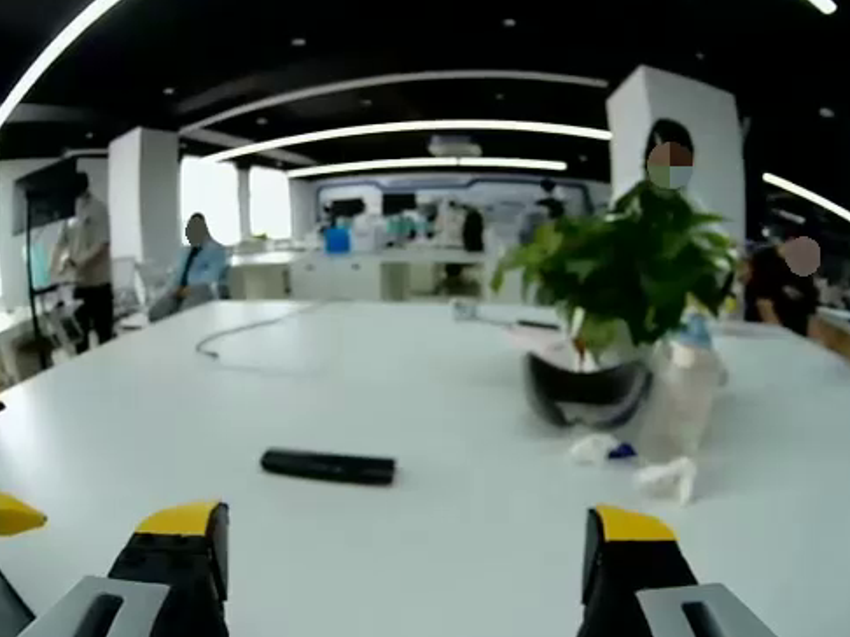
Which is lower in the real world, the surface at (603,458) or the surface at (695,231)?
The surface at (603,458) is lower.
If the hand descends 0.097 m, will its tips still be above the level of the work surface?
yep
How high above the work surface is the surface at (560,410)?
Its height is 0.028 m.
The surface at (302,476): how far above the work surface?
Its height is 0.000 m.
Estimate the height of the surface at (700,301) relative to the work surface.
It's 0.176 m up.
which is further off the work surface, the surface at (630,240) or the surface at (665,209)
The surface at (665,209) is higher.
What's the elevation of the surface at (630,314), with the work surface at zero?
It's 0.145 m up.
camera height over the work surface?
It's 0.247 m up.
